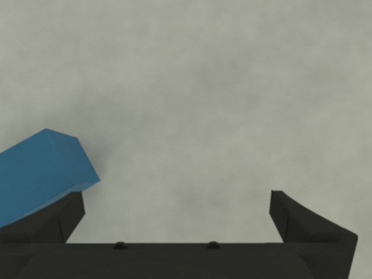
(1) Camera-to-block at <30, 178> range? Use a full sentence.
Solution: Relative to the camera, the block at <30, 178> sits at a depth of 14.3 cm.
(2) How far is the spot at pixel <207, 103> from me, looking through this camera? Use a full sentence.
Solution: The spot at pixel <207, 103> has a depth from the camera of 19.7 cm.
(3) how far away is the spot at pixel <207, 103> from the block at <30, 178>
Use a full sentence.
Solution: In the real scene, the block at <30, 178> and the spot at pixel <207, 103> are separated by 13.4 cm, point to point.
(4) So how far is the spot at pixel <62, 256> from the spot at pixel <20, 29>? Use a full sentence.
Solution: Measured point to point, the spot at pixel <62, 256> and the spot at pixel <20, 29> are 20.6 cm apart.
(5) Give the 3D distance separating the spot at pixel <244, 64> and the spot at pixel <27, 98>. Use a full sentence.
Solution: The spot at pixel <244, 64> and the spot at pixel <27, 98> sit about 18.3 cm from each other.
